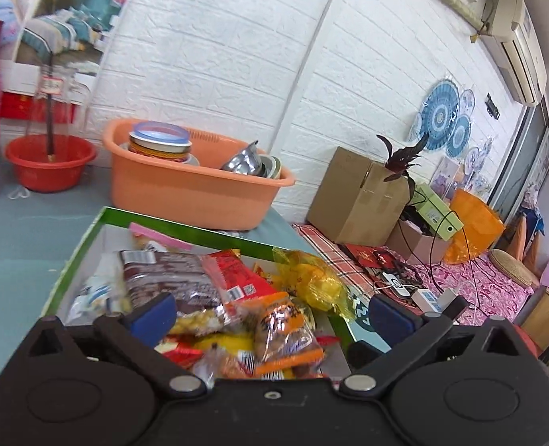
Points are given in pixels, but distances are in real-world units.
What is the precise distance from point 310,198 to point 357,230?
0.172m

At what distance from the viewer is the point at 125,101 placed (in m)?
0.512

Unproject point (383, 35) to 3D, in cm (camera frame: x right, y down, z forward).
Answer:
(31.3, -54.1, 68.8)

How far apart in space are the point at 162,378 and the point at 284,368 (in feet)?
0.624

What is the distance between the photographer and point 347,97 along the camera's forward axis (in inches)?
29.80

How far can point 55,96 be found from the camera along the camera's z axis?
370 millimetres

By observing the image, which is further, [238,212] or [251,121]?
[251,121]

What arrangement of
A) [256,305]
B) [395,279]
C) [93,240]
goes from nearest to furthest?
[256,305]
[93,240]
[395,279]

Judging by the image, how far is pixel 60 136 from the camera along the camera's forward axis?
1.380ft

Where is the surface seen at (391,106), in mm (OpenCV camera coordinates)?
(372, -374, 844)

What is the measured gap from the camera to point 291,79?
65.9 centimetres

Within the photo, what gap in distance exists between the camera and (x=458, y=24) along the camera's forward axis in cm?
77.6

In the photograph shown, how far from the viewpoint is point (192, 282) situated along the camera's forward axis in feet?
0.793

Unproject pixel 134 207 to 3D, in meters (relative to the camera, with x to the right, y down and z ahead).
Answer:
(-0.209, -0.023, 0.409)

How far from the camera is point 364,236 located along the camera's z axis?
85.7 cm

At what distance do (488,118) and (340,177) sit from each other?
1.087 meters

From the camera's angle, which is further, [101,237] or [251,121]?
[251,121]

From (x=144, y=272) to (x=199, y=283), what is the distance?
0.159ft

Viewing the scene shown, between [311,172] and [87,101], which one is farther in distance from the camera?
[311,172]

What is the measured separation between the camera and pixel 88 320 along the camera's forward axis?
0.686ft

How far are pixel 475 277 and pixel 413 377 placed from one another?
1.349 metres

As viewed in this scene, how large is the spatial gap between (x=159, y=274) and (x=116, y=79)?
1.522ft

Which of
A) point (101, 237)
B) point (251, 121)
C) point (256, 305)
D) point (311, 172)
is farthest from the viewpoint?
point (311, 172)
